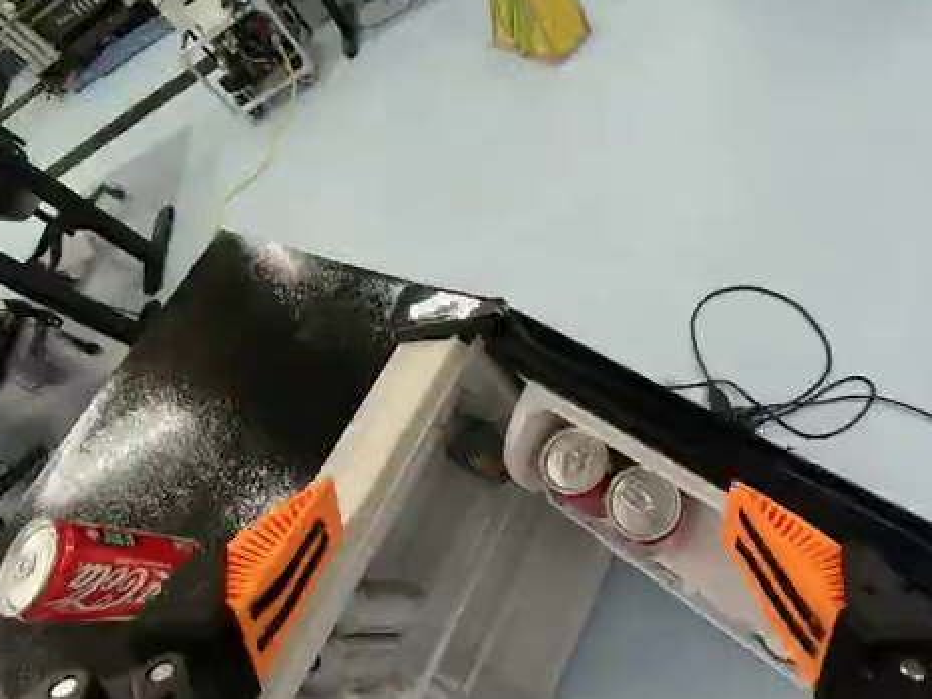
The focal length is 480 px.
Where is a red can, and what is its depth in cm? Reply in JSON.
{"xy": [65, 571], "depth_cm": 26.5}
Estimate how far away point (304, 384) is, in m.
0.403
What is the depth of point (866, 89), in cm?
131.3
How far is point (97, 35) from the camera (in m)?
4.022
